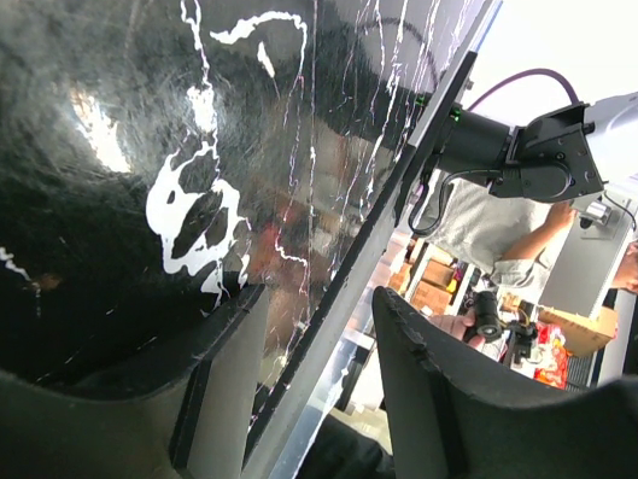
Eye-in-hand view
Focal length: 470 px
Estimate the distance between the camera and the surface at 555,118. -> Approximately 0.426 m.
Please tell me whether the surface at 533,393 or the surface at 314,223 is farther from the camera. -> The surface at 314,223.
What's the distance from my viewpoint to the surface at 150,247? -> Approximately 0.085 m.
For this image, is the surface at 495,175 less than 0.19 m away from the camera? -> No.
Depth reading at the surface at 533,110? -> Approximately 0.753 m.
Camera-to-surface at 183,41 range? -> Approximately 0.069 m.
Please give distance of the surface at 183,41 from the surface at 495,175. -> Approximately 0.412 m.
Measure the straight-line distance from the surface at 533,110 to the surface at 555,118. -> Approximately 0.365 m.
